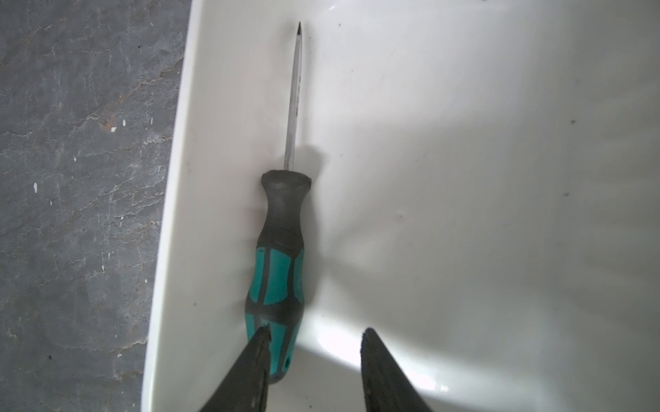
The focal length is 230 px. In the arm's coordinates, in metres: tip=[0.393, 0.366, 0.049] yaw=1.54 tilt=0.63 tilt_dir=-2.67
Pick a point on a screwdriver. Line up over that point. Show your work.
Screwdriver: pixel (273, 301)
Where the gripper would land: (343, 311)
Gap right in the picture ≈ -0.025 m
Gap up in the picture ≈ 0.011 m
Picture right, in the arm's axes = (cos(yaw), sin(yaw)) = (cos(1.54), sin(1.54)) = (0.031, 1.000)
Picture up, in the arm's axes = (-sin(yaw), cos(yaw)) = (-1.000, 0.031)
Move = gap right * picture right + gap up * picture up = -0.025 * (0.031, 1.000) + 0.011 * (-1.000, 0.031) = (-0.012, -0.025) m
New position = tip + move = (0.393, 0.366) + (-0.012, -0.025) = (0.381, 0.341) m
Length of the move = sqrt((-0.012)^2 + (-0.025)^2) = 0.028 m
Lined up before the move (within 0.02 m)? 0.028 >= 0.02, so no
